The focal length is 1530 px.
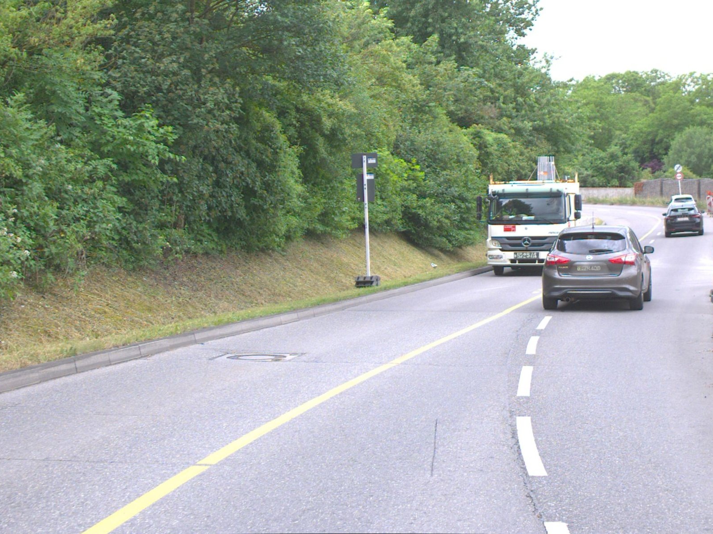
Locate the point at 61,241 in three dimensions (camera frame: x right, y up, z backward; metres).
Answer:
(-4.21, 0.36, -21.76)

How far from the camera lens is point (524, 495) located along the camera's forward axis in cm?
894

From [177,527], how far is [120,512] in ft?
1.77

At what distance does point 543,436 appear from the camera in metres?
11.4

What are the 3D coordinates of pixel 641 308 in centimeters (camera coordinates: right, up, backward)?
(500, -72, -2681)

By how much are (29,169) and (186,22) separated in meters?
5.77

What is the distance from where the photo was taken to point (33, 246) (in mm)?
20713

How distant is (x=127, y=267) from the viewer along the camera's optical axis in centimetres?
2427

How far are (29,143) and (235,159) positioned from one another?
8073 millimetres

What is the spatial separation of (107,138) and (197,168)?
82.0 inches

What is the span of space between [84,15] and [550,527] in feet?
53.1

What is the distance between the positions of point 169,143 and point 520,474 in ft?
51.4

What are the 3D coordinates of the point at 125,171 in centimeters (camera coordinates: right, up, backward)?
(-366, 150, -2420)

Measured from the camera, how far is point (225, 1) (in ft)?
94.4

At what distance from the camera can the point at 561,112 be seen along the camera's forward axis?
60.3m

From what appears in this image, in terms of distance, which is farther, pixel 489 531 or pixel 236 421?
pixel 236 421

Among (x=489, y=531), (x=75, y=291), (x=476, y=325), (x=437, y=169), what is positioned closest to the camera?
(x=489, y=531)

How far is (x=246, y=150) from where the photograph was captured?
95.4 feet

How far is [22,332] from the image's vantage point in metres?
18.5

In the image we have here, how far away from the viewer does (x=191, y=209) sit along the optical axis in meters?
25.9

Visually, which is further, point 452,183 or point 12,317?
point 452,183

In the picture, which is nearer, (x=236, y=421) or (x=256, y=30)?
(x=236, y=421)

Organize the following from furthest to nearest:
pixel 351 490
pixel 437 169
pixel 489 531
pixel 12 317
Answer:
pixel 437 169 → pixel 12 317 → pixel 351 490 → pixel 489 531
